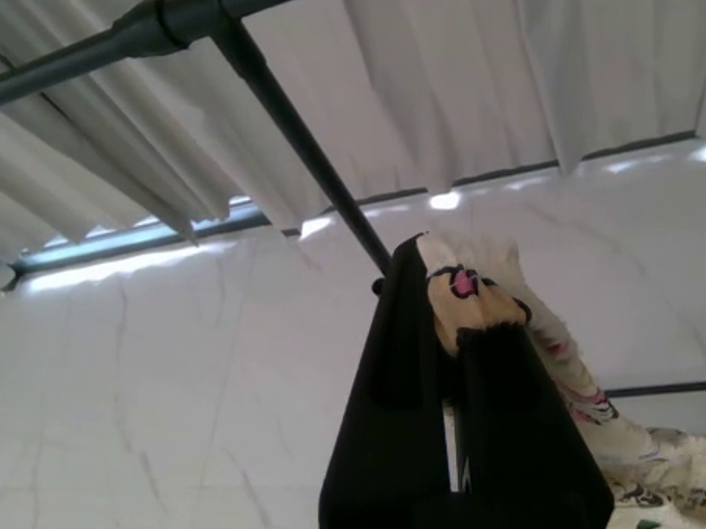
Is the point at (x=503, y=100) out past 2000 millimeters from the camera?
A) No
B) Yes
A) No
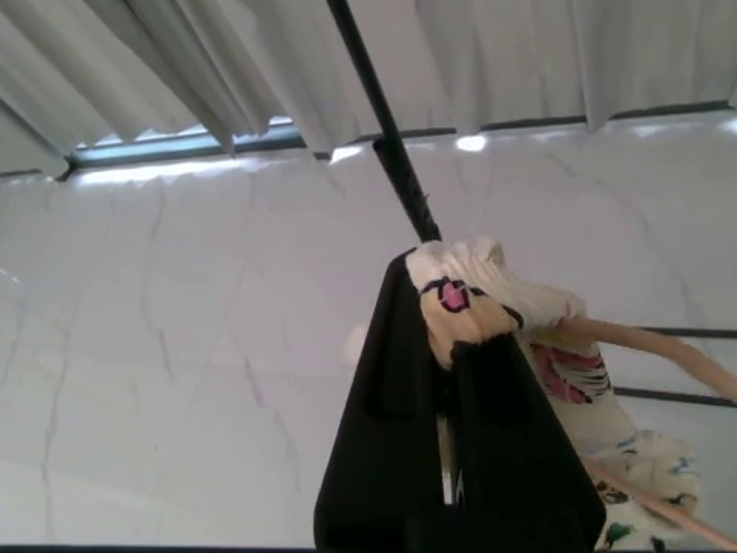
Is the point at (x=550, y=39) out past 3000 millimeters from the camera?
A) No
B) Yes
A) No
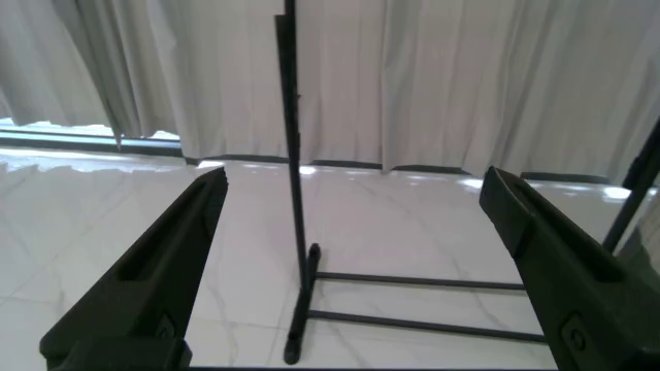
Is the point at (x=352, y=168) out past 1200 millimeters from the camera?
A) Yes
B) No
A) Yes
